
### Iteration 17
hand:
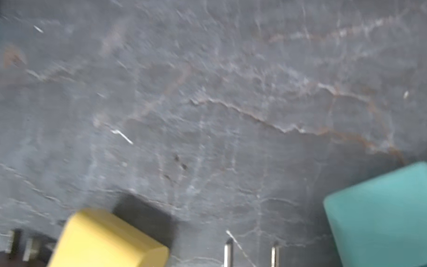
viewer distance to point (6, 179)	20 cm
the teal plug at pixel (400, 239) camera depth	10 cm
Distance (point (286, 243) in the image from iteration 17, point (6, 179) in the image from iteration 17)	17 cm

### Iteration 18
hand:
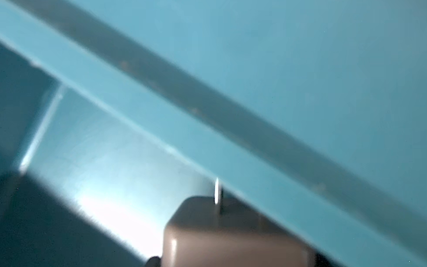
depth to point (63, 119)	13 cm

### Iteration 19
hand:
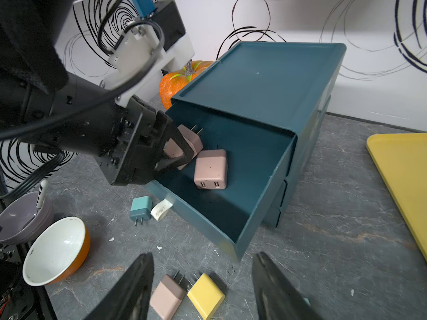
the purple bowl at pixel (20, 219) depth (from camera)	41 cm
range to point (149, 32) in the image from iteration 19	15 cm
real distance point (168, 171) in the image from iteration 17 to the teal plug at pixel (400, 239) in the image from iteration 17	11 cm
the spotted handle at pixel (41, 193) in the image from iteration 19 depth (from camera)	36 cm
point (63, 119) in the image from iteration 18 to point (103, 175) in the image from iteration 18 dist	3 cm
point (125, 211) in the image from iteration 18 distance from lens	13 cm
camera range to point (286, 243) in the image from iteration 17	14 cm
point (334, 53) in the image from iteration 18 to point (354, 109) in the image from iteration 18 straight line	1 cm
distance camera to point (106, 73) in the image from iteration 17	19 cm
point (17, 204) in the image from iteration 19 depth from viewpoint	41 cm
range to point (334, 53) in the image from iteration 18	4 cm
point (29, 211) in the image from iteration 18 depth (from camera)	14 cm
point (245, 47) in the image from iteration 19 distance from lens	34 cm
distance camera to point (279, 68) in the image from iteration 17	16 cm
